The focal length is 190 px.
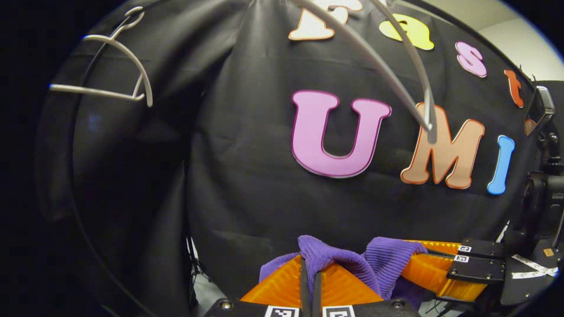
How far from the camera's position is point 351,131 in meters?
0.529

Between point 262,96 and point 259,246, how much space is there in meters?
0.552

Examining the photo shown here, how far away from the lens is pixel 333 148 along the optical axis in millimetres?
544

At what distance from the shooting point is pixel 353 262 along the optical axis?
0.116 metres

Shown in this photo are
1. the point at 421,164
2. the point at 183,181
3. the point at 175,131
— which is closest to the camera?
the point at 421,164

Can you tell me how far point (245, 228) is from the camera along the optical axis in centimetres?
57.2

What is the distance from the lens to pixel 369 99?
505 millimetres

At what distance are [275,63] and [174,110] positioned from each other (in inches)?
14.40

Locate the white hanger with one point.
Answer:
(348, 30)

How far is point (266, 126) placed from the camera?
57.9cm

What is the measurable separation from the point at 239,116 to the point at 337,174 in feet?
1.221

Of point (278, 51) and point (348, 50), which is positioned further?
point (278, 51)

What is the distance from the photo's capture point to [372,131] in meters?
0.508

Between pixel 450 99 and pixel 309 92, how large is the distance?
49.5 cm

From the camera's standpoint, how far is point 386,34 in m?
0.467

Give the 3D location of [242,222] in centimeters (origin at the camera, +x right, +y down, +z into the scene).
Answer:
(-13.4, 23.0, 57.5)

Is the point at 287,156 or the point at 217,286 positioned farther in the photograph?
the point at 217,286

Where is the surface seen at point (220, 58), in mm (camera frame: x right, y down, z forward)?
(-232, -402, 563)
